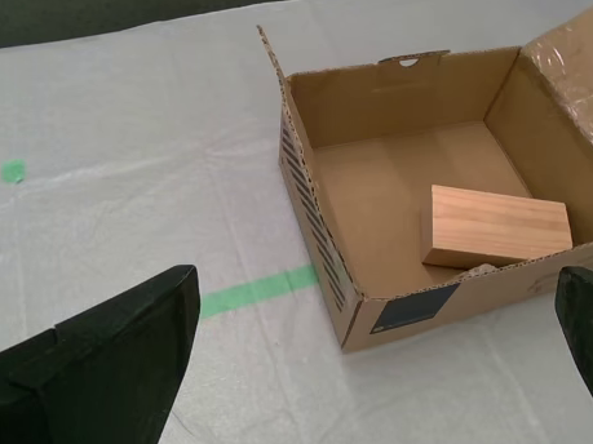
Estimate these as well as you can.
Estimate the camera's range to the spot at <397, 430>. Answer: about 36.8cm
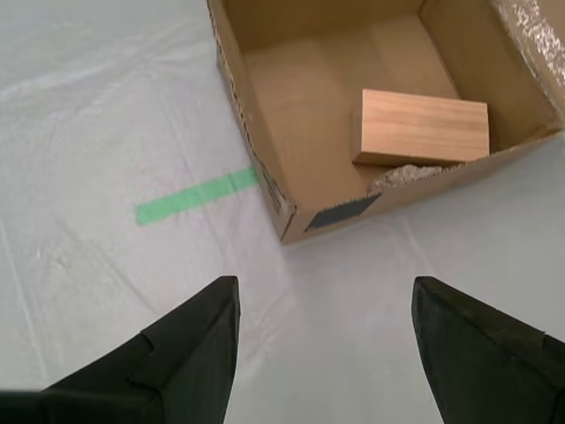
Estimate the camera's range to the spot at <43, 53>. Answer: about 44.4cm
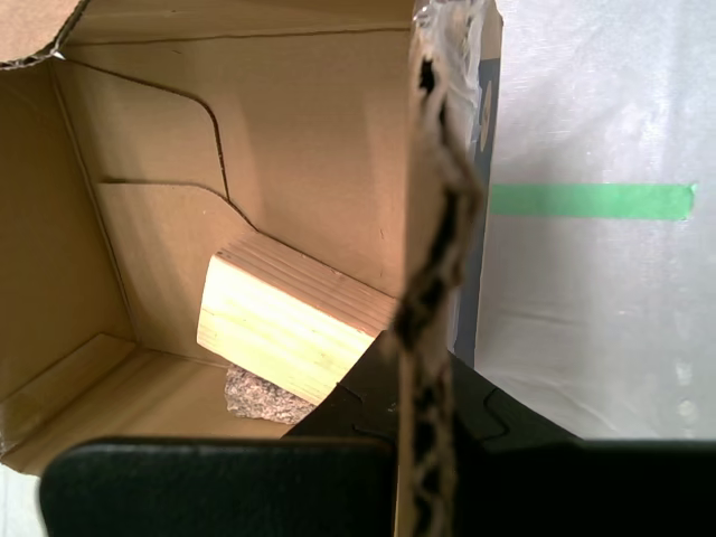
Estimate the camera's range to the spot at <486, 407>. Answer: about 6.6cm
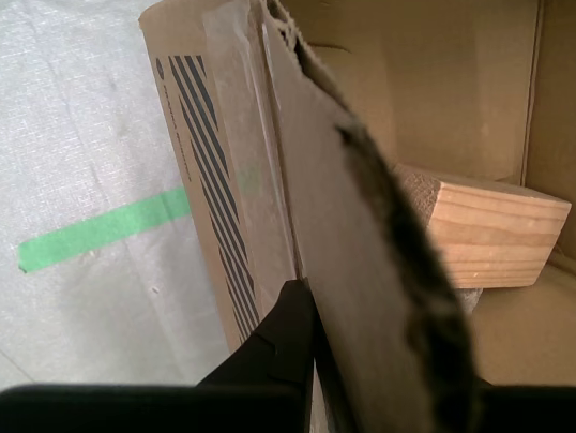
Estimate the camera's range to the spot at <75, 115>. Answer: about 25.9cm
